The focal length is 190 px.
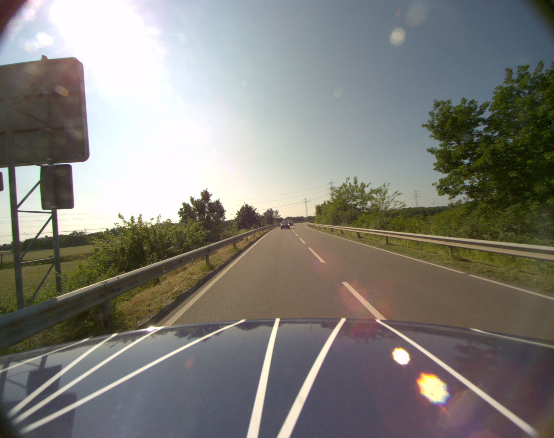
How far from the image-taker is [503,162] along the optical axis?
8149 mm

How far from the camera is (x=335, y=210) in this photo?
106ft

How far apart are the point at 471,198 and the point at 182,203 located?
23992 mm

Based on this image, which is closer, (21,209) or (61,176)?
(21,209)

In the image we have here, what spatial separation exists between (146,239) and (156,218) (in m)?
1.21

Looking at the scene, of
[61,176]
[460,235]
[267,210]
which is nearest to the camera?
[61,176]

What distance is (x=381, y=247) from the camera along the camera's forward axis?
410 inches

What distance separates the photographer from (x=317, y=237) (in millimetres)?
17605

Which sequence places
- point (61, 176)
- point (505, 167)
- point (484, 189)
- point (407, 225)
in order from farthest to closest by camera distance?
1. point (407, 225)
2. point (484, 189)
3. point (505, 167)
4. point (61, 176)

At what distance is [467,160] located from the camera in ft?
28.2

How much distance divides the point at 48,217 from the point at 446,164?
43.2 feet

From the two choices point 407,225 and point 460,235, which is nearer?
point 460,235

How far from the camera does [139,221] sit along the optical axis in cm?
1121

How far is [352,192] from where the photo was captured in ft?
88.4

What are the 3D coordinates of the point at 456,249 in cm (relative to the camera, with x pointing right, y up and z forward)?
(565, -89, 618)

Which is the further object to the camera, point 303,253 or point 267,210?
point 267,210

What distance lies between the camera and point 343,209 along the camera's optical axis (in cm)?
2996

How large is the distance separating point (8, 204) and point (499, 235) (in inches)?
514

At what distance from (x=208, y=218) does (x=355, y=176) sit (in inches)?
780

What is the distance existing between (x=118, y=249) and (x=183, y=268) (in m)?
7.14

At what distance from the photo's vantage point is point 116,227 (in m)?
9.72

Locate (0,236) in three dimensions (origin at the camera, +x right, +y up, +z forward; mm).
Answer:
(-3732, -202, 2612)

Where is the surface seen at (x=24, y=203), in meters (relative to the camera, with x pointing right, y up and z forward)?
(-3.81, 0.27, 2.91)
